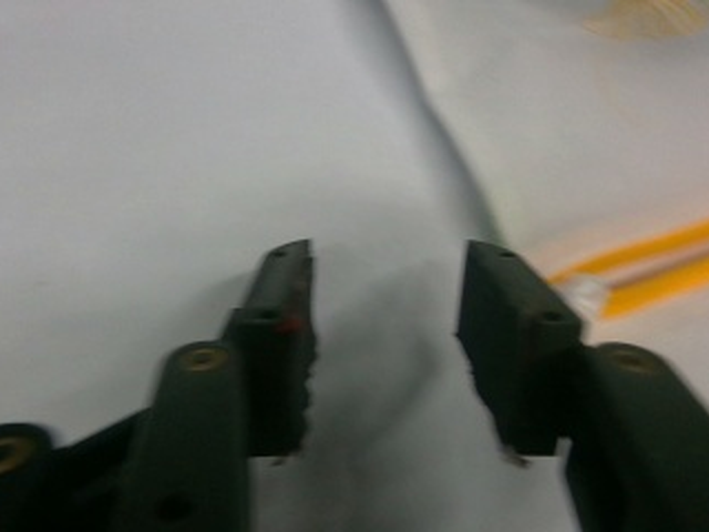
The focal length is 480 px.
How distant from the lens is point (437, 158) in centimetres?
13.7

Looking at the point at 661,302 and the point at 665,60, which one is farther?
the point at 665,60

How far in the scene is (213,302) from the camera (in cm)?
11.6

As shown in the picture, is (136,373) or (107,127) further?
(107,127)

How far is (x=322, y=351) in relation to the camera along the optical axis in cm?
11.3

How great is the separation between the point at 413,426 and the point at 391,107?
91mm

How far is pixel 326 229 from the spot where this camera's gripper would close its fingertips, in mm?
26

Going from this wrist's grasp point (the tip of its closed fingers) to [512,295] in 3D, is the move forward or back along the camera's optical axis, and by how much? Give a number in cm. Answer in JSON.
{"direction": "back", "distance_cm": 3.9}

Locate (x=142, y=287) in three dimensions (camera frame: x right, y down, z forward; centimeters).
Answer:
(-5.2, 0.5, 11.6)

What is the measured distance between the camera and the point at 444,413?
109mm

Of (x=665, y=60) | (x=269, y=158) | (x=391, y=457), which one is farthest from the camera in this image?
(x=665, y=60)

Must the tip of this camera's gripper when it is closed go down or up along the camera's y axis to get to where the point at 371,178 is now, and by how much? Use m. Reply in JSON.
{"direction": "up", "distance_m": 0.031}

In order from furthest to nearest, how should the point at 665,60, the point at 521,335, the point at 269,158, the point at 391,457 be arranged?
the point at 665,60
the point at 269,158
the point at 391,457
the point at 521,335

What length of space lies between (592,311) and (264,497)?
0.081 m

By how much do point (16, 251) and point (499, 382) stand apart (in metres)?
0.117

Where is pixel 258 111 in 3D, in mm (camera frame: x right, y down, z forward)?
(-28, -45, 139)

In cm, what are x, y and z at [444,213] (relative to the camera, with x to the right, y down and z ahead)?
(2.4, -1.4, 13.0)

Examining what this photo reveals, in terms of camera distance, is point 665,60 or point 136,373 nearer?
point 136,373

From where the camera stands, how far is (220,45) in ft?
0.487

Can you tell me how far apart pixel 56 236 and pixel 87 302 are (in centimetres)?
2.1

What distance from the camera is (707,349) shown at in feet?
0.386

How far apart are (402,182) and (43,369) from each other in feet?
0.327

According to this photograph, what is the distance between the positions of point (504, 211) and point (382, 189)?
34 millimetres

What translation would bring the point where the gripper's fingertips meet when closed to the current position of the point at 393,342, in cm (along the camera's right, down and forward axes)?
(0.2, 1.2, 0.3)

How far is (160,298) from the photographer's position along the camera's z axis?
0.115 metres

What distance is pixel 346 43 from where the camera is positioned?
0.152m

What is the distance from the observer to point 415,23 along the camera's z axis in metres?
0.157
